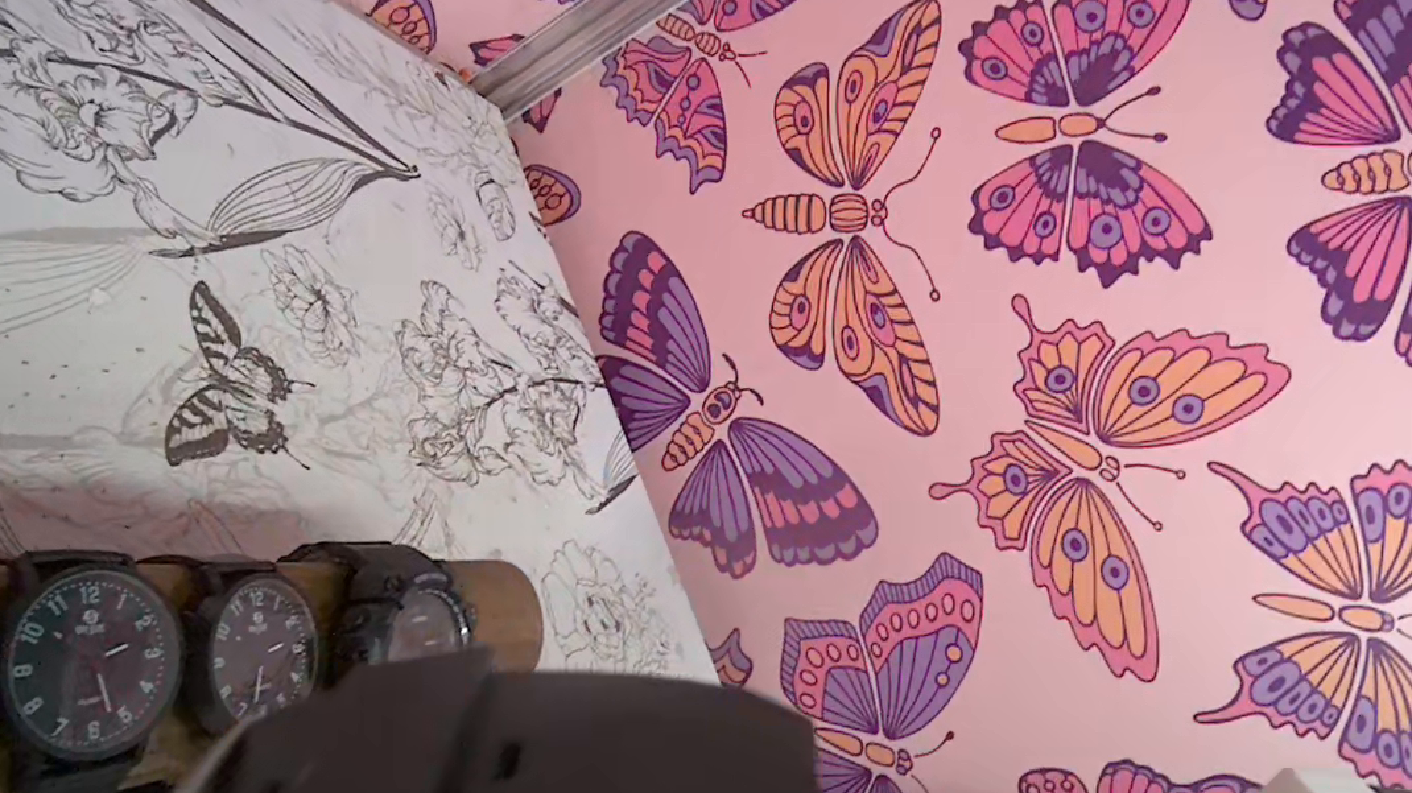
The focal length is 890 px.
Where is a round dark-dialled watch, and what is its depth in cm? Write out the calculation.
Location: (251, 620)
Endpoints: (188, 646), (314, 613)
Apparent span = sqrt((314 - 188)^2 + (646 - 613)^2) = 130 px
Real span ≈ 3.4 cm
Depth = focal length * real span / apparent span = 890 * 3.4 / 130 = 23.3 cm
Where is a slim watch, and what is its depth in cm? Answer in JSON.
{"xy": [93, 632], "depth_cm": 20.2}
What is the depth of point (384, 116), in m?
0.601
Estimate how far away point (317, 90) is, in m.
0.547
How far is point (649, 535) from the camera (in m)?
0.682
